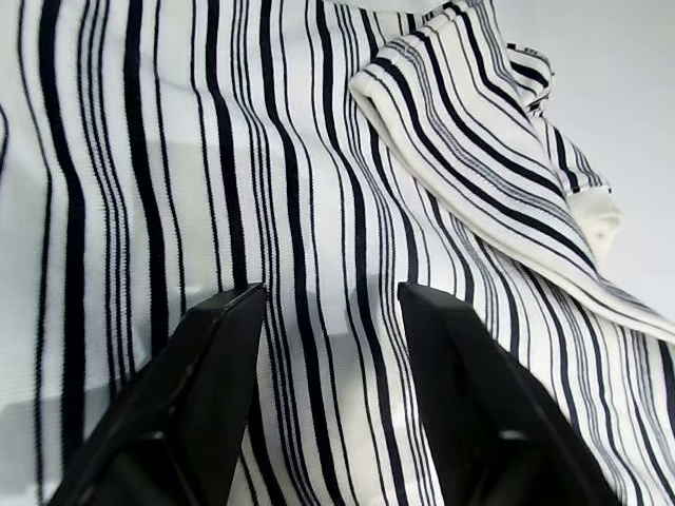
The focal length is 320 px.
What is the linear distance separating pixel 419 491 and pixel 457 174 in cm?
13.0

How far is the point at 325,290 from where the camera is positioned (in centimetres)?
11.7

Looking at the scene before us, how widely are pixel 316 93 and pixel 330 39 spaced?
2.9 cm

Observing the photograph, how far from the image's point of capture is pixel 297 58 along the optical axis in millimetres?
134

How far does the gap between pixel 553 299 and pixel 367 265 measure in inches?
3.82

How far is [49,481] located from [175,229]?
2.69 inches

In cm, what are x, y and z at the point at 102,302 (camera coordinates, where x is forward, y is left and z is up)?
(8.6, 6.2, -0.8)

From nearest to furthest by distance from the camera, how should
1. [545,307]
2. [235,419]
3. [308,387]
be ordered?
1. [235,419]
2. [308,387]
3. [545,307]

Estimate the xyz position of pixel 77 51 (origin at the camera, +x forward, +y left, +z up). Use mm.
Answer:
(94, 78, 66)

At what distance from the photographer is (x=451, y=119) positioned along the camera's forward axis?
0.154 metres

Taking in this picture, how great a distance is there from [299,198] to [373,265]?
0.038 meters

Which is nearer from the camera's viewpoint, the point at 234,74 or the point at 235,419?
the point at 235,419

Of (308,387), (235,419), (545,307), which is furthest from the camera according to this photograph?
(545,307)

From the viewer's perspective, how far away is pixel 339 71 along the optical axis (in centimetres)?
14.1

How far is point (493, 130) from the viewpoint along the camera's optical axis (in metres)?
0.160

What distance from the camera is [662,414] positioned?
160mm

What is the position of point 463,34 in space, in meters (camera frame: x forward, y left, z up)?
(0.158, -0.063, 0.117)

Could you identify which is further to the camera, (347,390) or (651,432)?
(651,432)

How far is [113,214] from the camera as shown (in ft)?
0.300

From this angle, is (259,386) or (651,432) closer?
(259,386)

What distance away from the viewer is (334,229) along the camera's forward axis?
121 mm

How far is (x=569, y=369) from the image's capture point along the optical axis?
5.89 inches
